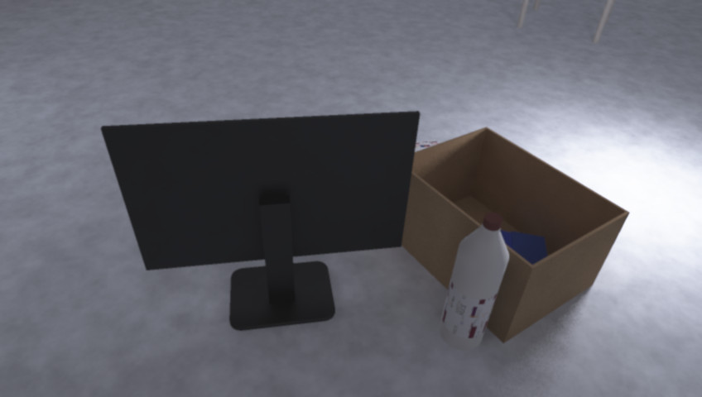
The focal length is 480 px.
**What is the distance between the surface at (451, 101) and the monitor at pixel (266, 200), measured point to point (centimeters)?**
116.4 cm

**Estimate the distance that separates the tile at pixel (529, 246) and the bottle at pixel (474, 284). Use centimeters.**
34.3 cm

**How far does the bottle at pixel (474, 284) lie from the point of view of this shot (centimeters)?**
85.0 cm

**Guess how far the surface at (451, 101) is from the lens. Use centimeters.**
183.5 cm

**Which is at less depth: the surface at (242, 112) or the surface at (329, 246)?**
The surface at (329, 246)

